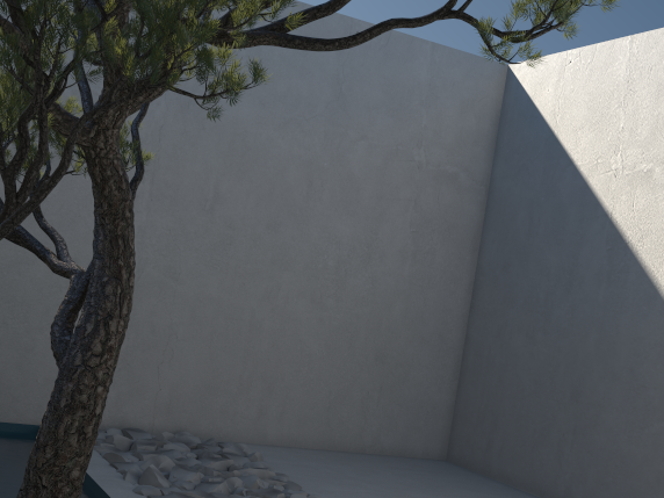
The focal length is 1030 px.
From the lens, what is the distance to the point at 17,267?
575cm

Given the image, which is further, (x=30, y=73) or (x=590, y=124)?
(x=590, y=124)

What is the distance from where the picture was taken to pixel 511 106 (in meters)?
6.97

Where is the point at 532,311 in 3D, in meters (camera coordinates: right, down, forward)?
(1.25, 0.39, 6.36)

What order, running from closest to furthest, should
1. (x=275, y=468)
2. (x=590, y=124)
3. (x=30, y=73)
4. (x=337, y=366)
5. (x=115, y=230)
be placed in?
(x=30, y=73) < (x=115, y=230) < (x=275, y=468) < (x=590, y=124) < (x=337, y=366)

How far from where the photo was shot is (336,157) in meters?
6.55

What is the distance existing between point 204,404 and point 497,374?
6.16 feet

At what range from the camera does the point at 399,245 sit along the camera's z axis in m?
6.76

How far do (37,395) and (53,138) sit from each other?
2.81m

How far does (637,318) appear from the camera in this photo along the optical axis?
5.50 meters

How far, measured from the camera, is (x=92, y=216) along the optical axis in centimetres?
592

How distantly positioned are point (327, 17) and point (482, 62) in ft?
3.84

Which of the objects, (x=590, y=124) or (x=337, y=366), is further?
(x=337, y=366)

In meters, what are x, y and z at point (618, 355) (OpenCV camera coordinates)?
(1.58, 0.59, 5.59)

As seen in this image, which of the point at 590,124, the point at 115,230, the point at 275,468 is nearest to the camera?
the point at 115,230

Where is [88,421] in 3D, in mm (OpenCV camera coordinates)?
(-685, 488, 2908)

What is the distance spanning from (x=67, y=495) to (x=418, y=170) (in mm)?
4288

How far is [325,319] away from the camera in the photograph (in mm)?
6546

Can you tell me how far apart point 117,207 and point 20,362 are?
300 cm

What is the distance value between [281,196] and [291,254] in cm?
37

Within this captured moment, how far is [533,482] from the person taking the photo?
606 centimetres

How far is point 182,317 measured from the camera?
242 inches

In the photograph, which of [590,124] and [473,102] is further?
[473,102]
